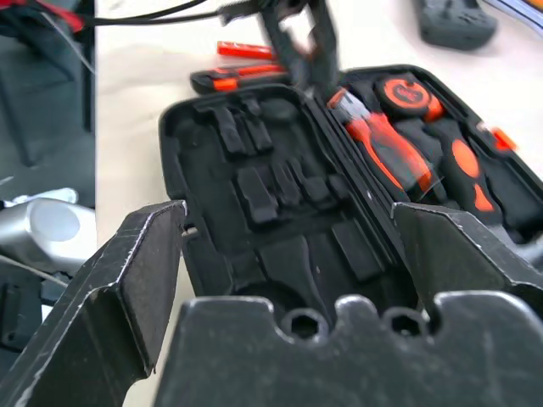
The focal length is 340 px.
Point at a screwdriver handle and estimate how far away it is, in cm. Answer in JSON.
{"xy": [464, 181], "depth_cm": 27.4}
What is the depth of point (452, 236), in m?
0.07
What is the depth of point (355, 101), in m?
0.33
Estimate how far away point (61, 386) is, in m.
0.05
